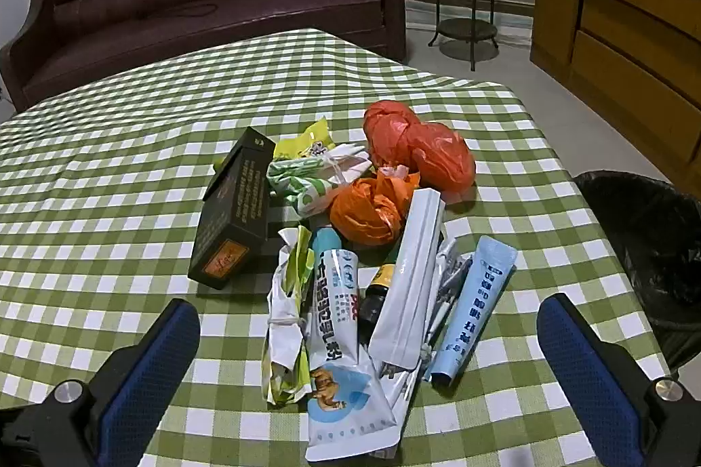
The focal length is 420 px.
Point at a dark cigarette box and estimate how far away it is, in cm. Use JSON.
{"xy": [230, 234], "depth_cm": 18.3}
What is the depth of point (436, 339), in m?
0.175
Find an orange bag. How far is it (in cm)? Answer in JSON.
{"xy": [369, 210], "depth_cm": 20.8}
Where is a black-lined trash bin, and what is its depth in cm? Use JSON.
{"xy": [678, 253], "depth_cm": 36.6}
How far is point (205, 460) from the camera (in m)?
0.145
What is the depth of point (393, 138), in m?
0.260
